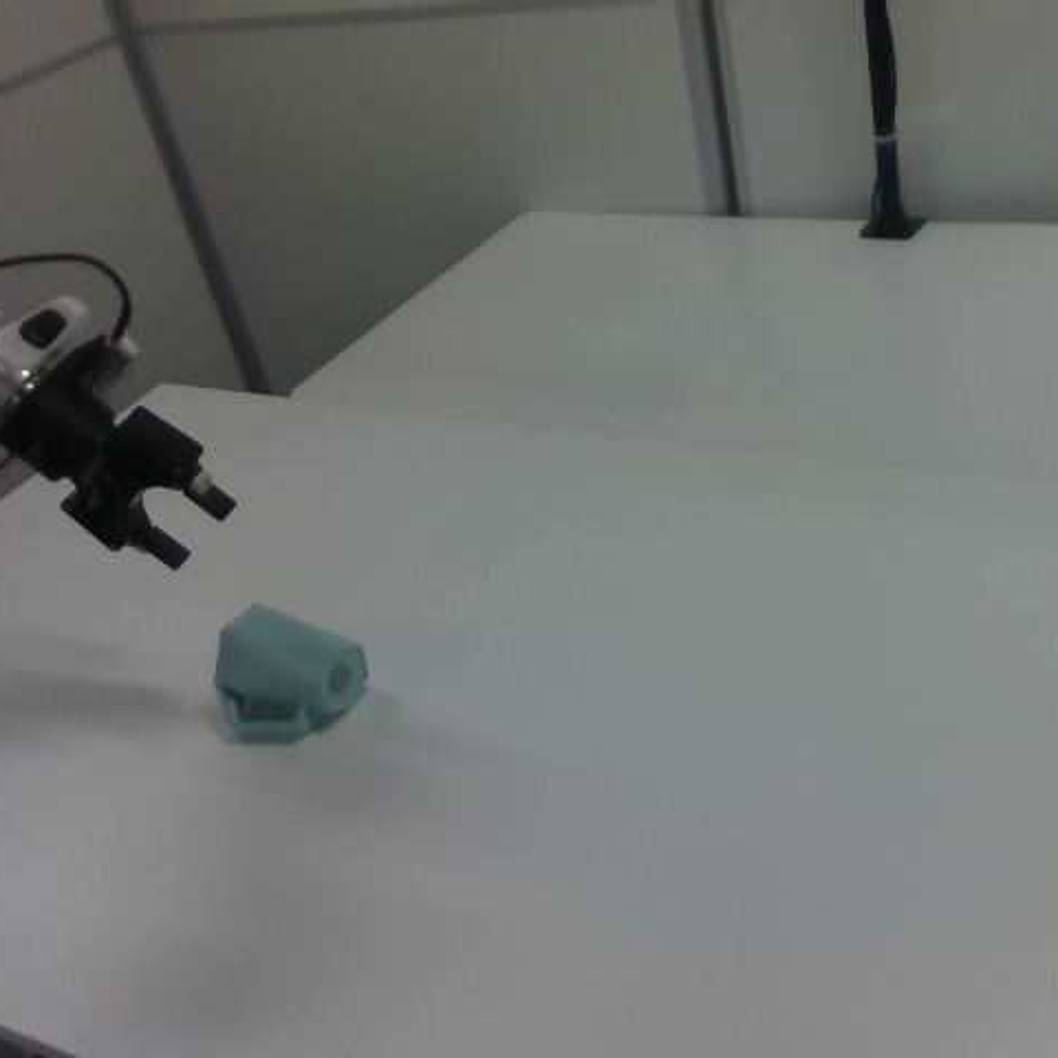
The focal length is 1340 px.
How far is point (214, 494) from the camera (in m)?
1.065
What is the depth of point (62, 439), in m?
1.032
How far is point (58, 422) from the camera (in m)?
1.030
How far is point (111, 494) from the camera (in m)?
1.084
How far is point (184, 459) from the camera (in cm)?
103.9
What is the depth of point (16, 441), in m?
1.032
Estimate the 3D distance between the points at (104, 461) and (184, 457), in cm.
7.3
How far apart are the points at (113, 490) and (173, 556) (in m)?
0.078
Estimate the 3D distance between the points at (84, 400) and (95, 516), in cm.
11.4
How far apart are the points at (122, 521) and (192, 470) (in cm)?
9.4
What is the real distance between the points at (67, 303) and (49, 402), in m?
0.077
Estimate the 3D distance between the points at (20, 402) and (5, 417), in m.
0.017
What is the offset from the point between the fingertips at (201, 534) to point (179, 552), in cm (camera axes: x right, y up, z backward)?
-2.9, -1.5, -2.8
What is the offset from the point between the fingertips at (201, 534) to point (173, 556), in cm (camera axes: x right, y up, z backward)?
-3.2, -1.9, -2.3
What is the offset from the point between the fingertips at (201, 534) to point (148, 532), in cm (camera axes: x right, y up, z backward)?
-5.1, 0.2, -1.8
